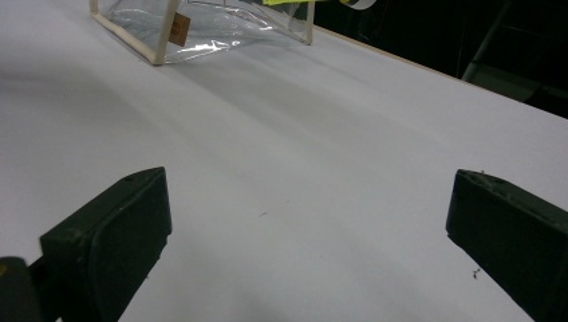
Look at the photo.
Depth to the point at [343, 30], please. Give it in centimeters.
167.4
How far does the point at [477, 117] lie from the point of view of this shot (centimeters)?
32.7
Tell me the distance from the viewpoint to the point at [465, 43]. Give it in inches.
62.2
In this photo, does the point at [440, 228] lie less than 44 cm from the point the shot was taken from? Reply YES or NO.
YES.
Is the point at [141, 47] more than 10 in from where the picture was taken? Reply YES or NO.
YES.
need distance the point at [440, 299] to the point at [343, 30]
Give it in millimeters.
1756
